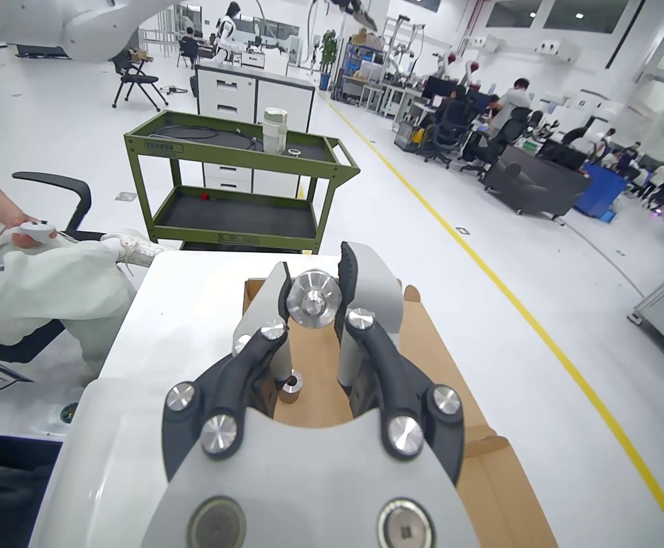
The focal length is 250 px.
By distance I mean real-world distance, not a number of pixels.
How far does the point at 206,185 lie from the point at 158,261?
54.14 inches

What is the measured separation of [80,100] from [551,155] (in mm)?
6104

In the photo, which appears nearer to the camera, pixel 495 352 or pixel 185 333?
pixel 185 333

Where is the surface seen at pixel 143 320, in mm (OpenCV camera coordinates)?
(-360, 114, 484)

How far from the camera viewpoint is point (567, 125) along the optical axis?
116.28 inches

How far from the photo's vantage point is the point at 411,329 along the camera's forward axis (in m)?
0.58

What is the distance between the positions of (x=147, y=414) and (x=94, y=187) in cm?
205.7

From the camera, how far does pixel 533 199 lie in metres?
3.08

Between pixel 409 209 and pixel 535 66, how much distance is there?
16.546ft

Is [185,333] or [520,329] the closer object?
[185,333]

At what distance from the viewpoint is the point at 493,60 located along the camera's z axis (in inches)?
197.01

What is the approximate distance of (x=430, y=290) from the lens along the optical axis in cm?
161.8

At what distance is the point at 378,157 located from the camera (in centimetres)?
359.0

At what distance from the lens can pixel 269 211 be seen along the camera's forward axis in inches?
47.01

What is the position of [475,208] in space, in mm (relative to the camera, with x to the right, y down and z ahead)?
(1849, -677, 2978)

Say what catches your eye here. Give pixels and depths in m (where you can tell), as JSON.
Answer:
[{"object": "green cart", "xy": [237, 155], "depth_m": 0.763}, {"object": "small silver bushing", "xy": [291, 387]}, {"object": "cardboard box", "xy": [440, 363], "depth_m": 0.538}]

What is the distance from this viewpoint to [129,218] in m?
1.54
